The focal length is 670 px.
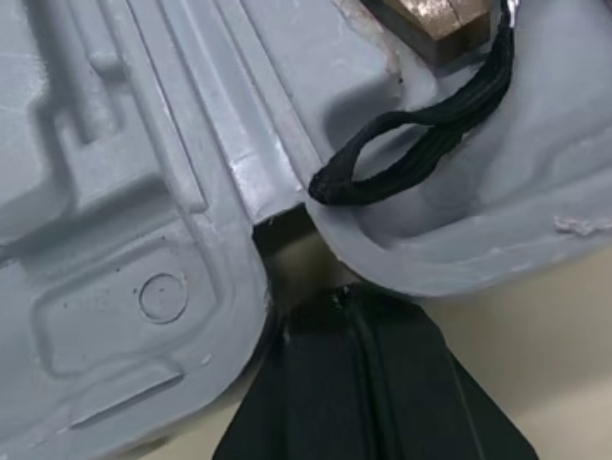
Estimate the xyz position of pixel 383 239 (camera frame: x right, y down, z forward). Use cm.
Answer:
(1.0, 0.1, 8.8)

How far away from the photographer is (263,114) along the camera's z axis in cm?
9.6

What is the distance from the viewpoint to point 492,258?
8.2cm

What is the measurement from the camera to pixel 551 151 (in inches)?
3.74

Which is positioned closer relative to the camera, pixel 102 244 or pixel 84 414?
pixel 84 414

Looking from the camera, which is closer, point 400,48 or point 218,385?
point 218,385

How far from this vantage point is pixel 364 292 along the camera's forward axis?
0.295 feet

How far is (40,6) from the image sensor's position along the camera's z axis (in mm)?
115

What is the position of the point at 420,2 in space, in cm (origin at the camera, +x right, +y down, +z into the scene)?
(1.7, -3.3, 9.9)

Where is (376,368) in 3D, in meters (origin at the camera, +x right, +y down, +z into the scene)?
(0.008, 0.015, 0.075)

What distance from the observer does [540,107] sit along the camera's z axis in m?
0.10

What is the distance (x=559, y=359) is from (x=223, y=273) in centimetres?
4.9

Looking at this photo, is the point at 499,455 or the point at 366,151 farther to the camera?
the point at 366,151

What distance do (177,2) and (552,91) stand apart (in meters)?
0.06

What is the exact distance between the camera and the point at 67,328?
103 mm

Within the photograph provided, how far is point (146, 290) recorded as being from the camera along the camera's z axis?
0.10 m

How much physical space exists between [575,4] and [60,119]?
8.1 cm

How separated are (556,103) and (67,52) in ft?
0.25

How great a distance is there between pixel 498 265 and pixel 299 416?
1.20 inches

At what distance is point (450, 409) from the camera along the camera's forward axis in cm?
6.8

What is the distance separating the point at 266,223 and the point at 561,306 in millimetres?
44
